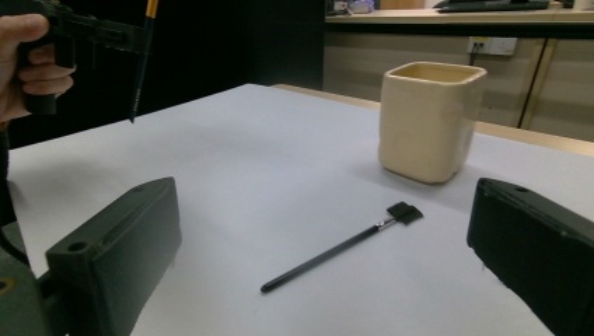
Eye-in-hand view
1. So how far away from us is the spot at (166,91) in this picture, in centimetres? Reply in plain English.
In camera coordinates, the spot at (166,91) has a depth of 122.8cm.
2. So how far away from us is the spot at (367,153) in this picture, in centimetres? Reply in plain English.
In camera coordinates, the spot at (367,153) has a depth of 39.7cm.
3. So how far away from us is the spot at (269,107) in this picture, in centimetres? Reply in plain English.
In camera coordinates, the spot at (269,107) has a depth of 59.0cm.
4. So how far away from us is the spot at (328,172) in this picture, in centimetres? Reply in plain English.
In camera coordinates, the spot at (328,172) has a depth of 36.2cm.
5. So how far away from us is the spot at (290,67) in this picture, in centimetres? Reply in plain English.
In camera coordinates, the spot at (290,67) has a depth of 153.5cm.
